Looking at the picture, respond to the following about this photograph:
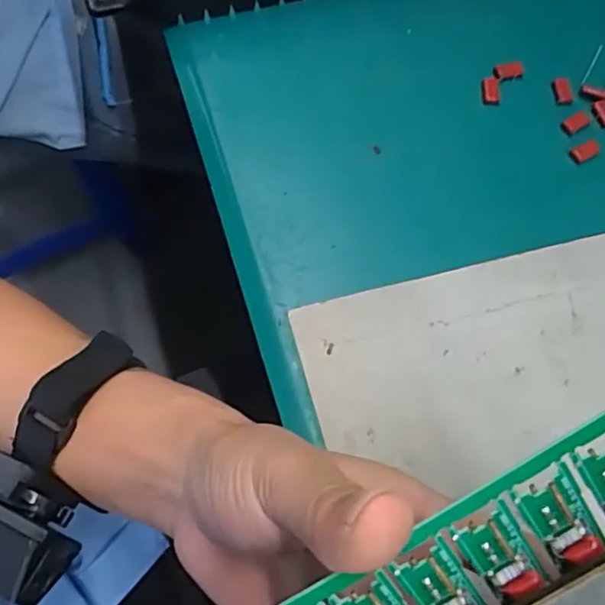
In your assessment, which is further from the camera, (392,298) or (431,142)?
(431,142)

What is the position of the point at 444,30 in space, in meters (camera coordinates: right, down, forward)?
(0.086, -0.165, 0.369)

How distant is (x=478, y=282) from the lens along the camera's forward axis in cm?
31.2

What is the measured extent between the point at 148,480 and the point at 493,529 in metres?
0.14

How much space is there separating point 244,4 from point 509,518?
0.33 metres

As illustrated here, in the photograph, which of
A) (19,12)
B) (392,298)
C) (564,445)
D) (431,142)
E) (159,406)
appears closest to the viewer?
(564,445)

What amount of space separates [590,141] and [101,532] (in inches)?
15.01

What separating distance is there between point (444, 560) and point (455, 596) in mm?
11

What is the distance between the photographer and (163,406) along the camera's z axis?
246mm

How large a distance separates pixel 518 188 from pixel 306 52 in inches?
5.74

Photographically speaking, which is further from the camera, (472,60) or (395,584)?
(472,60)

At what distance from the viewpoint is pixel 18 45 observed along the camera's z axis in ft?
1.86

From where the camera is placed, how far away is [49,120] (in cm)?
59.8

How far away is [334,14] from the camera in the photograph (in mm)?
371

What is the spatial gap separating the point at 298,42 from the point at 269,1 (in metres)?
0.04

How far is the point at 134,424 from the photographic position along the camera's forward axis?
243mm

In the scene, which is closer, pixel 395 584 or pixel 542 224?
pixel 395 584

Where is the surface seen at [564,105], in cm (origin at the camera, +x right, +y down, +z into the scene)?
(15.4, -11.6, 35.7)

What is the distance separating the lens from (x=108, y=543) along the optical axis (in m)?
0.39

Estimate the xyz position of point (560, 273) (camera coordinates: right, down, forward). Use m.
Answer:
(0.134, -0.015, 0.316)

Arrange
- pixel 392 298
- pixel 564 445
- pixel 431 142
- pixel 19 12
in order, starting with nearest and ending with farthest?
pixel 564 445 < pixel 392 298 < pixel 431 142 < pixel 19 12

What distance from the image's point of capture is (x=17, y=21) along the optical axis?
56.6 centimetres

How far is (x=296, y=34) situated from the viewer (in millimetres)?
361
